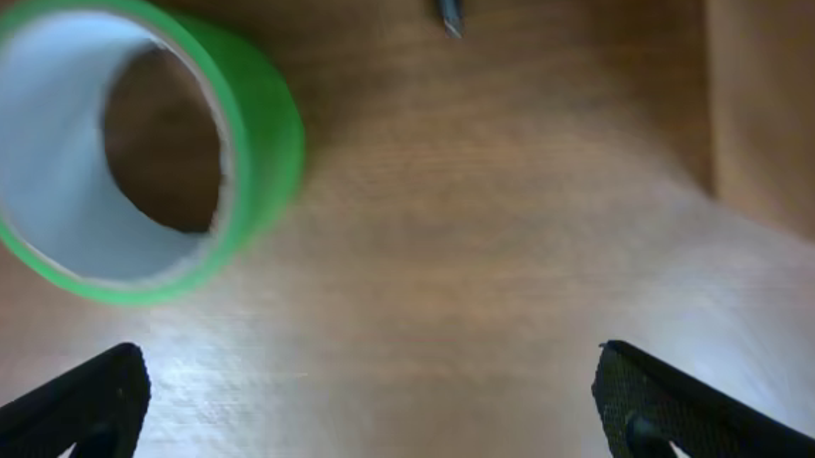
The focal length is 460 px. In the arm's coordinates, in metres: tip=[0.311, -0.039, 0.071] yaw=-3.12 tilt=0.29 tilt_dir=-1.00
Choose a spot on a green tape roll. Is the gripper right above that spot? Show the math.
Green tape roll: pixel (54, 51)
Going straight down, the gripper lands at: (411, 247)
Offset right in the picture ≈ -0.105 m
Offset up in the picture ≈ 0.068 m
Picture right, in the arm's axes = (cos(yaw), sin(yaw)) = (cos(-3.12), sin(-3.12)) = (-1.000, -0.022)
Picture up, in the arm's axes = (-sin(yaw), cos(yaw)) = (0.022, -1.000)
Move = offset right × picture right + offset up × picture up = -0.105 × (-1.000, -0.022) + 0.068 × (0.022, -1.000) = (0.106, -0.066) m
New position = tip + move = (0.311, -0.039) + (0.106, -0.066) = (0.417, -0.105) m
Length of the move = √(0.106² + (-0.066)²) = 0.125 m
Lined up (within 0.02 m)? 0.125 ≥ 0.02, so no
